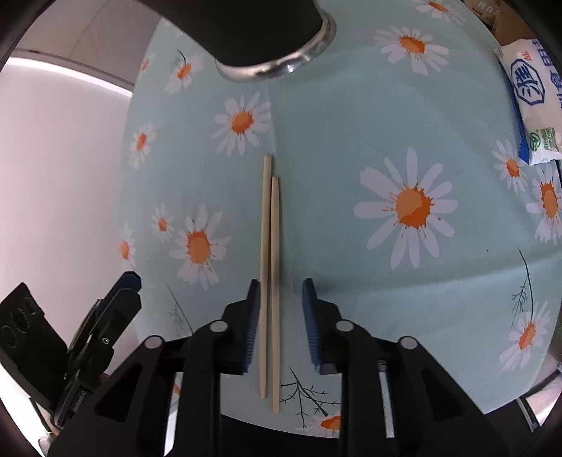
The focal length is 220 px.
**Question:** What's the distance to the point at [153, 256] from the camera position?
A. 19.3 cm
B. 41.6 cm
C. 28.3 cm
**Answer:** A. 19.3 cm

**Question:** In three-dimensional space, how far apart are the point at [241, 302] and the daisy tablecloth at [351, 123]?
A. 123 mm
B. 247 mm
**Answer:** A. 123 mm

